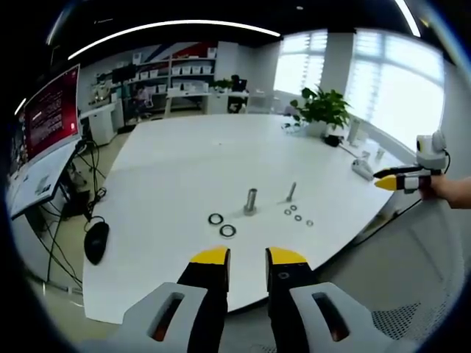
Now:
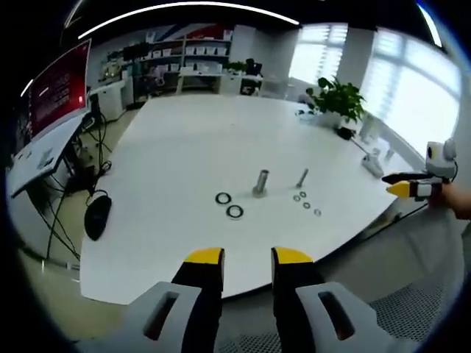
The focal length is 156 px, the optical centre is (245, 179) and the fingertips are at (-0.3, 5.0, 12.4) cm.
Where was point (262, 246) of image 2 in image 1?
[256, 261]
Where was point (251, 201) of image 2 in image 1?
[242, 219]
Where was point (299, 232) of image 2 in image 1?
[293, 244]
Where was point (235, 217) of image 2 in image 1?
[228, 236]
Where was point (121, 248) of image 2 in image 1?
[121, 271]
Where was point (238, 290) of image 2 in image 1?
[237, 305]
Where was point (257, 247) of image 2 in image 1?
[251, 263]
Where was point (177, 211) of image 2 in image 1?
[172, 234]
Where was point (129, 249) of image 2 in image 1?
[129, 272]
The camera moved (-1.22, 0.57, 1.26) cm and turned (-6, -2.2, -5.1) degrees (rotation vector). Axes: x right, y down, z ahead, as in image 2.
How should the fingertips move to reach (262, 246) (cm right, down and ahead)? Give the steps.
In image 1: (256, 261)
Lens distortion: small
With the camera's turn undone = (256, 261) rotated by (6, 2.2, 5.1) degrees = (255, 242)
Parallax in x = 255 - 262 = -7 px, too small to triangulate
Depth by eye ≈ 26.8 cm
Right of the camera ≈ 3.1 cm
Down from the camera ≈ 12.3 cm
Offset = (right, down, depth) - fingertips = (3.1, 12.3, 26.8) - (-0.3, 5.0, 12.4) = (3.4, 7.3, 14.4) cm
Between the fingers? no
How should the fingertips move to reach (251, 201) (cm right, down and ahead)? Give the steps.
In image 1: (242, 219)
Lens distortion: small
With the camera's turn undone = (242, 219) rotated by (6, 2.2, 5.1) degrees = (245, 202)
Parallax in x = 245 - 251 = -6 px, too small to triangulate
Depth by eye ≈ 34.5 cm
Right of the camera = (x - centre x) * depth / focal length = (251 - 245) * 34.5 / 156 = 1.3 cm
Down from the camera = (y - centre y) * depth / focal length = (201 - 179) * 34.5 / 156 = 4.9 cm
Offset = (right, down, depth) - fingertips = (1.3, 4.9, 34.5) - (-0.3, 5.0, 12.4) = (1.6, -0.1, 22.1) cm
Between the fingers? no
